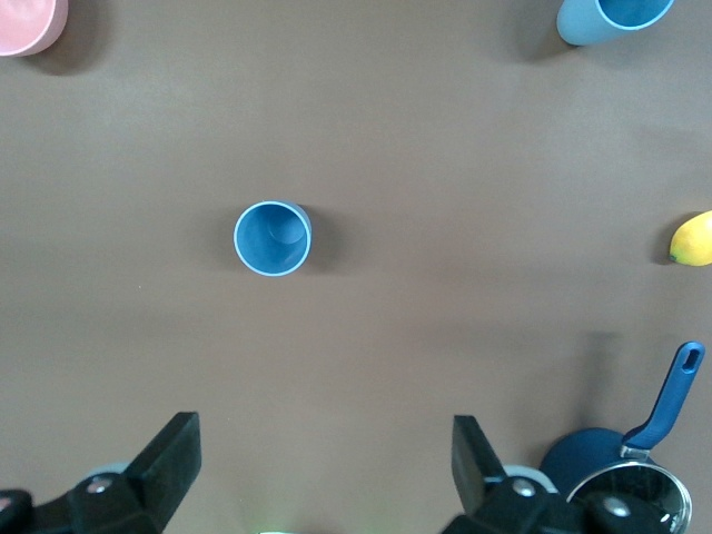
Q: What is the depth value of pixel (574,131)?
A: 52.2 centimeters
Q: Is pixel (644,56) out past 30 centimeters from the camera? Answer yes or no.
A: yes
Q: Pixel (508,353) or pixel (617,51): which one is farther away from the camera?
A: pixel (508,353)
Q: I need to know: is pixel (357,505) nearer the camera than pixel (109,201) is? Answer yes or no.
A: no
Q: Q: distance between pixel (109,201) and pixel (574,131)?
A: 58.2 centimeters
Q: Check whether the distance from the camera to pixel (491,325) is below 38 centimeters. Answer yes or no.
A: no
